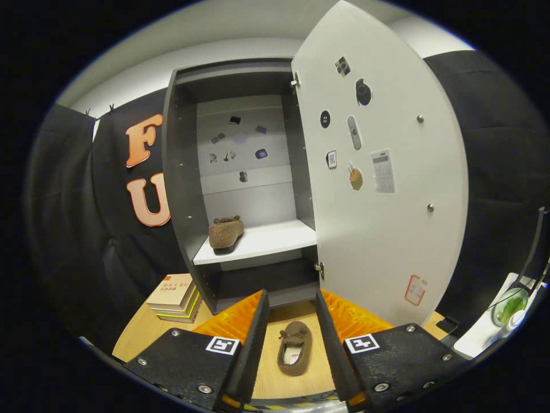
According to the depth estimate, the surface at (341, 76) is 221 millimetres from the camera.
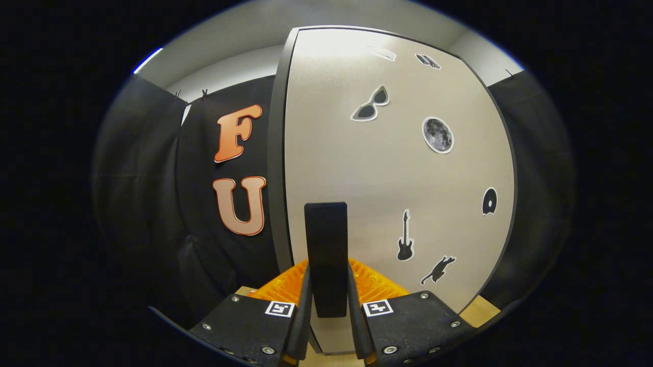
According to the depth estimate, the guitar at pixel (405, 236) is 151 millimetres from the camera.
